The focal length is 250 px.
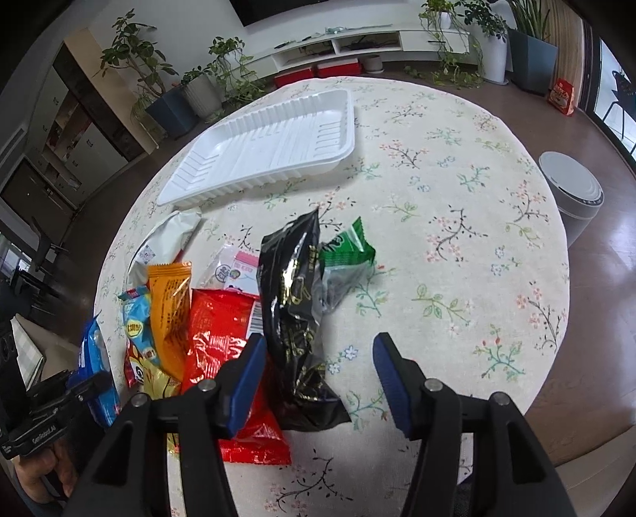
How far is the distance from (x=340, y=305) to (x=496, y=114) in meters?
1.597

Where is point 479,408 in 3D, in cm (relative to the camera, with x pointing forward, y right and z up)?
(5.9, 5.7, -5.1)

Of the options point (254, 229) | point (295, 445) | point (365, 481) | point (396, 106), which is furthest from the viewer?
point (396, 106)

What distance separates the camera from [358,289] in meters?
0.174

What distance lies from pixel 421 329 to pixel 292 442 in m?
0.114

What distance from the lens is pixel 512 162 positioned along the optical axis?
191 millimetres

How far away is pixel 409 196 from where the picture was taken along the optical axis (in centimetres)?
20.5

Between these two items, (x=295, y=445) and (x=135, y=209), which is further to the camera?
(x=135, y=209)

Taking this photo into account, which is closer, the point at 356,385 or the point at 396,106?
the point at 356,385

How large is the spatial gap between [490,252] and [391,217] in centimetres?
8.8

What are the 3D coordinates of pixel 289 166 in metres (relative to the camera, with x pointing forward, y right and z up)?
(0.228, -0.028, 0.091)

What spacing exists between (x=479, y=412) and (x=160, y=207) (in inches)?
17.69

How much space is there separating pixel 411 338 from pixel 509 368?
7.5cm

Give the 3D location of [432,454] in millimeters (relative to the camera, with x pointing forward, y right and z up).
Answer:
(41, 29, -48)

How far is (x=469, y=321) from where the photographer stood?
0.449ft

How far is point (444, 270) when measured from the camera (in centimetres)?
16.0

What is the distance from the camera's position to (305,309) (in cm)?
13.7

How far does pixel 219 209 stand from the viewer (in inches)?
10.71

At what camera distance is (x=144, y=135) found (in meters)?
2.149

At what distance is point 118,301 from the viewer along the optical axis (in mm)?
258

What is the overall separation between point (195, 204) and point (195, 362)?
233 millimetres

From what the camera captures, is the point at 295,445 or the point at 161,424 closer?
the point at 161,424

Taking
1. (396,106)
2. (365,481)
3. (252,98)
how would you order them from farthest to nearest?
(252,98), (396,106), (365,481)
